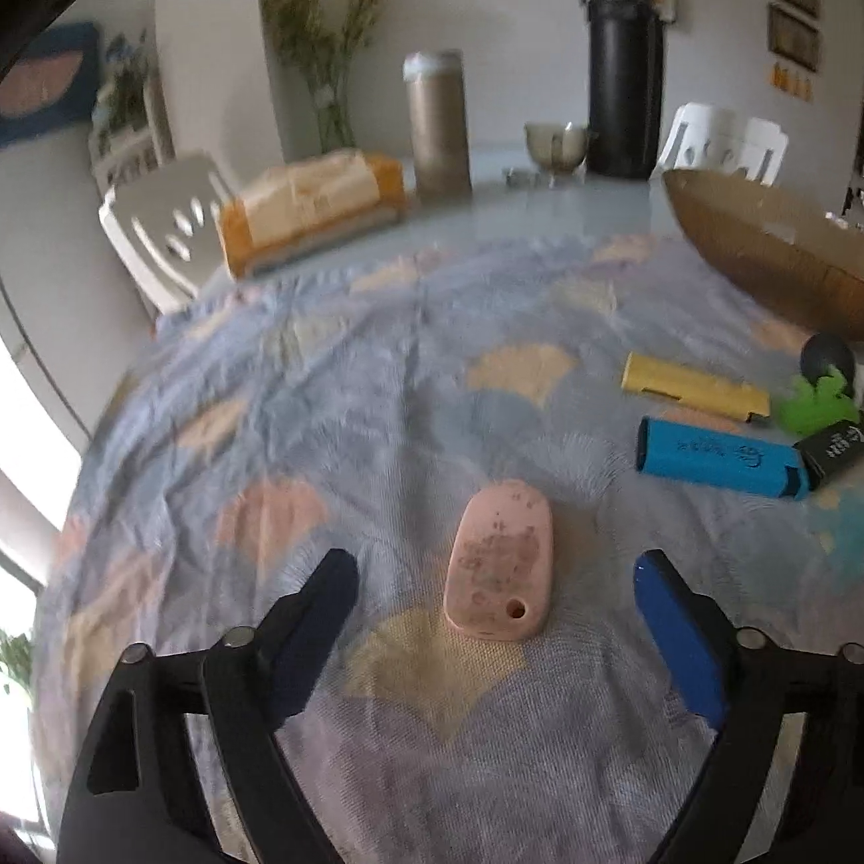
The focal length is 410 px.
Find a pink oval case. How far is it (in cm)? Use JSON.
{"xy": [498, 583], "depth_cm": 12.6}
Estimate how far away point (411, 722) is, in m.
0.10
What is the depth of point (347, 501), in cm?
15.7
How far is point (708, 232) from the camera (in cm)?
22.1
